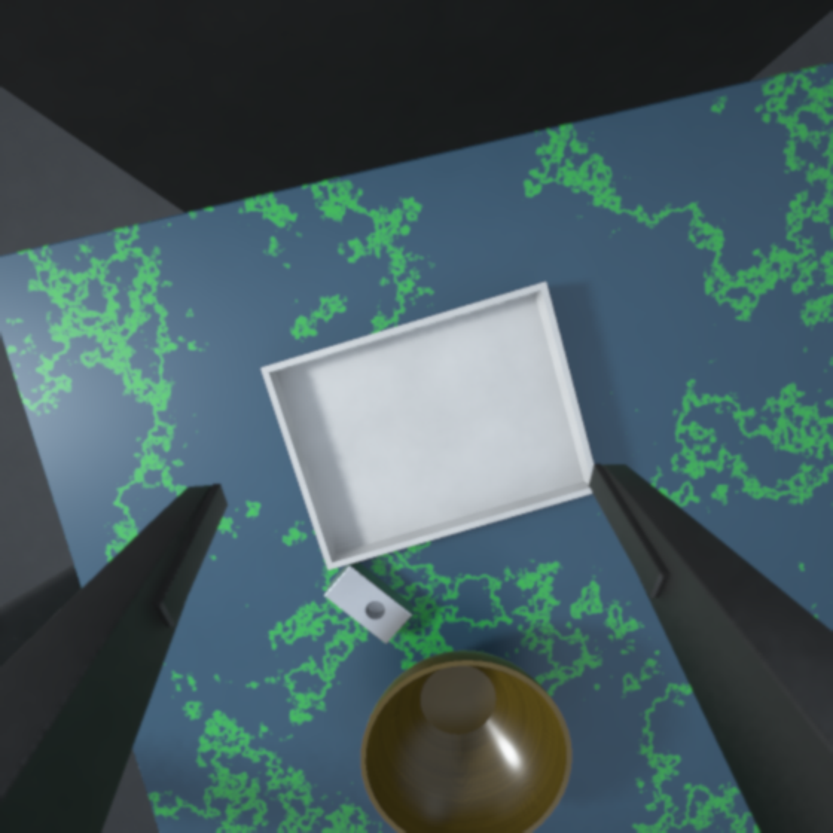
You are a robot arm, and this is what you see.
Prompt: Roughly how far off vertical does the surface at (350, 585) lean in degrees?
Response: 90

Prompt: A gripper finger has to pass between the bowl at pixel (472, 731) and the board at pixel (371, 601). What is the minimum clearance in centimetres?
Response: 2.5

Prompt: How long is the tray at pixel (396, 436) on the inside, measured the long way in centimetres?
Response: 20.7

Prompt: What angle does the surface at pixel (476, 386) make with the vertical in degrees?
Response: 90

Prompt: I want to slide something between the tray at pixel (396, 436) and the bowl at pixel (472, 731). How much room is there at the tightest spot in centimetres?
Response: 7.9

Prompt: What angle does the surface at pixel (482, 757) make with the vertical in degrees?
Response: 46

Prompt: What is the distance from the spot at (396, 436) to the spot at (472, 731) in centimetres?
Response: 26.0

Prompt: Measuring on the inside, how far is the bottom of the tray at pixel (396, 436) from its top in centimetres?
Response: 1.8

